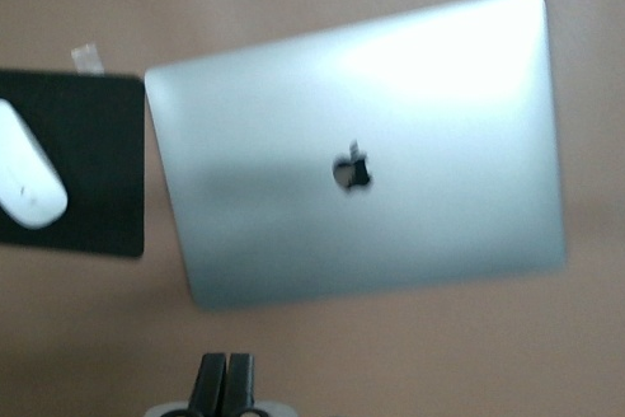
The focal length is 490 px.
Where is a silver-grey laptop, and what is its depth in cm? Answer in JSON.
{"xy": [372, 155], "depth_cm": 38.7}
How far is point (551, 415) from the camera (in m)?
0.411
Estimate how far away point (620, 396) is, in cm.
40.0
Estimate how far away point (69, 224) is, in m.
0.443
